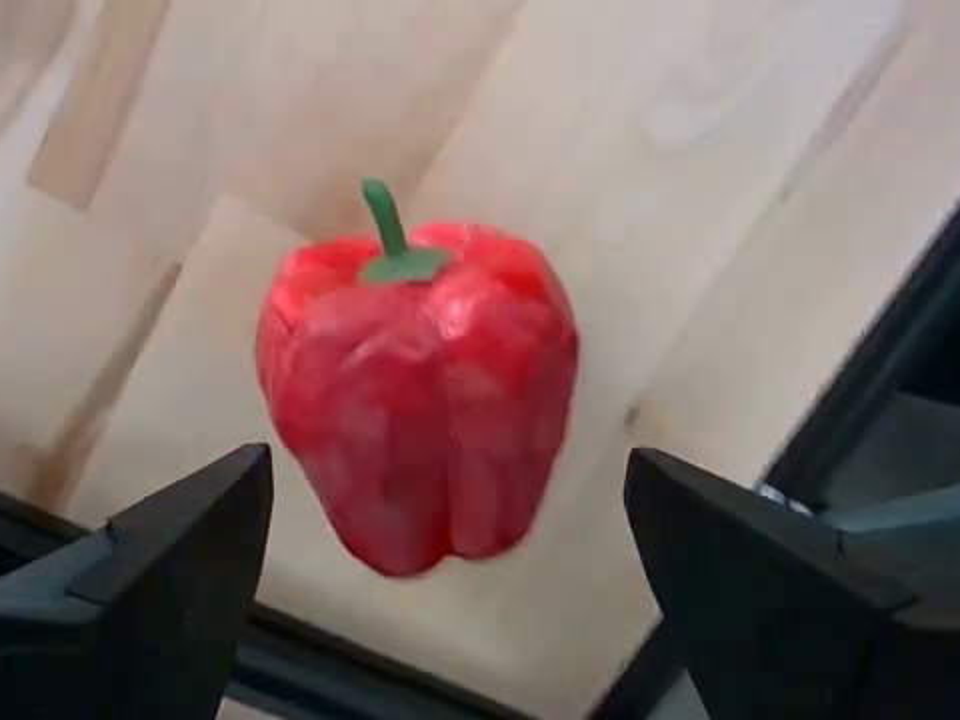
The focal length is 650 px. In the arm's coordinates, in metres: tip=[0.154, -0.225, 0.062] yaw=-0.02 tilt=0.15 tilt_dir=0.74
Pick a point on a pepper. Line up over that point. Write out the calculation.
Pepper: at (421, 391)
Going straight down, the gripper lands at: (445, 439)
Error right in the picture ≈ -0.005 m
Error up in the picture ≈ 0.011 m
Picture right, in the arm's axes = (cos(yaw), sin(yaw)) = (cos(-0.02), sin(-0.02)) = (1.000, -0.020)
Picture up, in the arm's axes = (-sin(yaw), cos(yaw)) = (0.020, 1.000)
Move = error right × picture right + error up × picture up = -0.005 × (1.000, -0.020) + 0.011 × (0.020, 1.000) = (-0.005, 0.011) m
New position = tip + move = (0.154, -0.225) + (-0.005, 0.011) = (0.149, -0.214) m
Length of the move = √((-0.005)² + 0.011²) = 0.012 m
Lined up already (within 0.02 m)? 0.012 < 0.02, so yes
